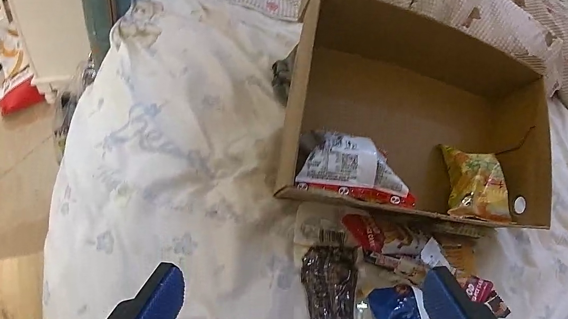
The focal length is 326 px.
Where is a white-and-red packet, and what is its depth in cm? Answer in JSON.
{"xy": [348, 169], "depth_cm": 25.3}
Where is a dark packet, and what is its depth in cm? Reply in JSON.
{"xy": [330, 296], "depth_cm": 26.1}
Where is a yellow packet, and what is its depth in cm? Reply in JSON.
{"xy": [477, 179], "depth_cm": 30.7}
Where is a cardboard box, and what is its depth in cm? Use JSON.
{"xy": [411, 90], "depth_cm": 36.0}
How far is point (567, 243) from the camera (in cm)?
34.5
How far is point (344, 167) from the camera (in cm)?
25.3
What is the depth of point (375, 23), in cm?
28.8
